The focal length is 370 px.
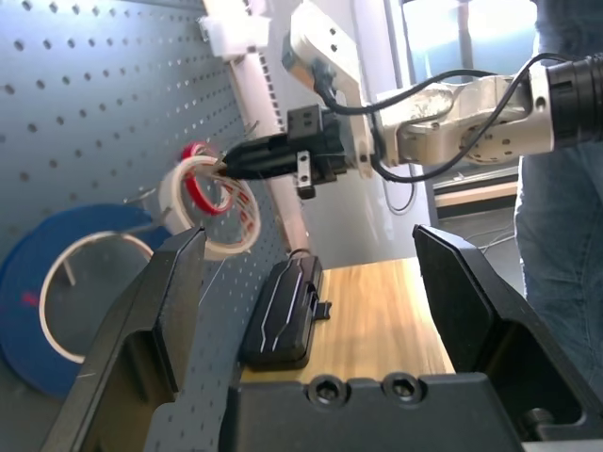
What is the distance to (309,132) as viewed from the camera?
0.348 metres

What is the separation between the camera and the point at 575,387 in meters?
0.067

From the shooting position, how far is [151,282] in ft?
0.297

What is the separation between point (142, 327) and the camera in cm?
7.8

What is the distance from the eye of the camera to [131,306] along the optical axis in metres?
0.083

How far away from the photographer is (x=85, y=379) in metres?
0.067
